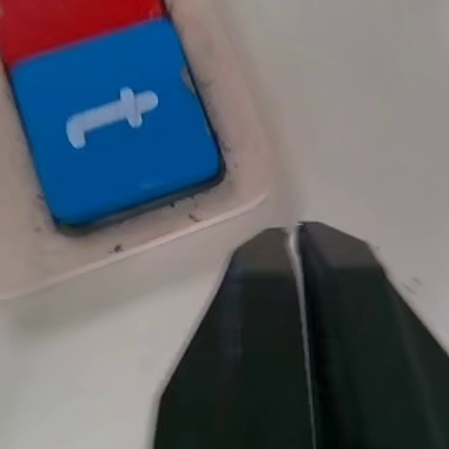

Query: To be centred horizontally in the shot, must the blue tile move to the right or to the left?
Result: Right
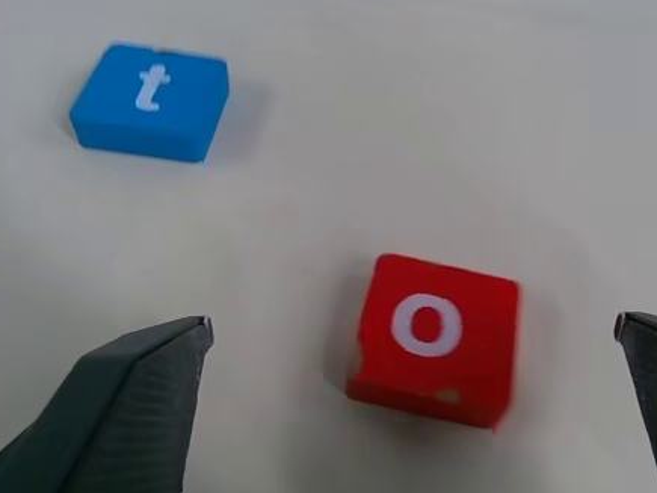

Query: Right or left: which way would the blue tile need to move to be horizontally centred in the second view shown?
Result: Right
